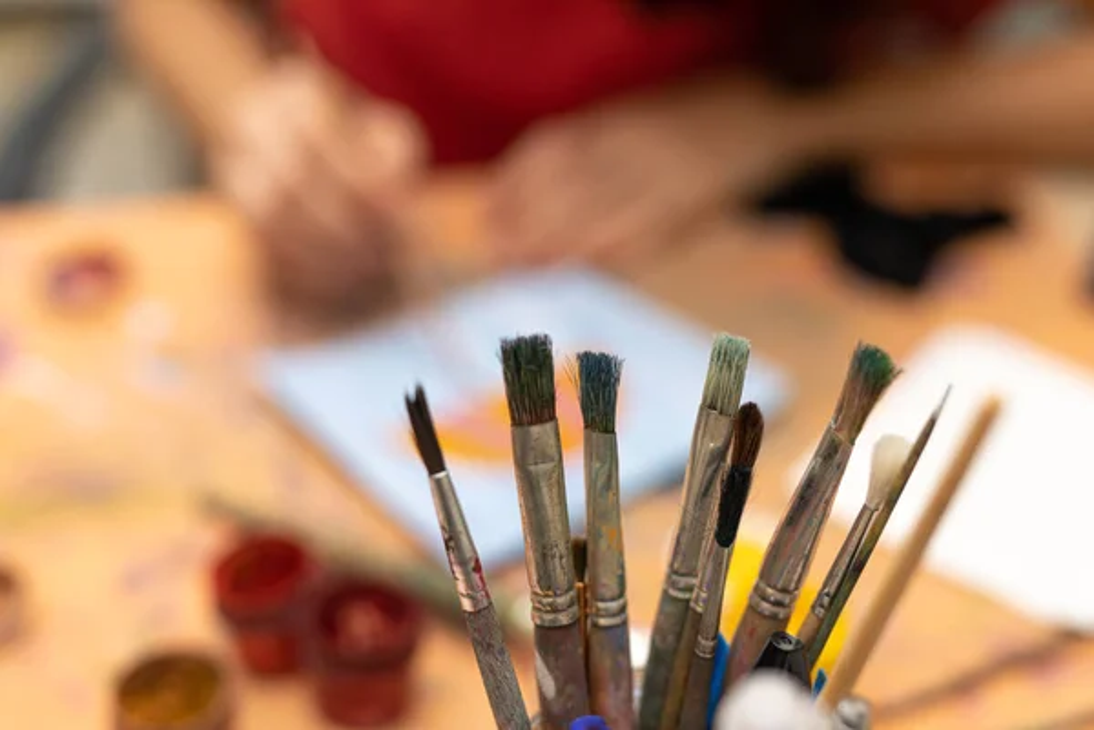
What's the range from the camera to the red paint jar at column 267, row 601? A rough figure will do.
61 cm from the camera.
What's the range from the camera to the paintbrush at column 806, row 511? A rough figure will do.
45 cm from the camera.
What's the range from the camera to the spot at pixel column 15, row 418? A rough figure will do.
75 cm from the camera.
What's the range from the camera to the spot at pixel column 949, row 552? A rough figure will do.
68 cm from the camera.
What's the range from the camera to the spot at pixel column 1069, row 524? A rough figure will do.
69 cm from the camera.
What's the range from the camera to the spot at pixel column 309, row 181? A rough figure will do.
84 cm from the camera.
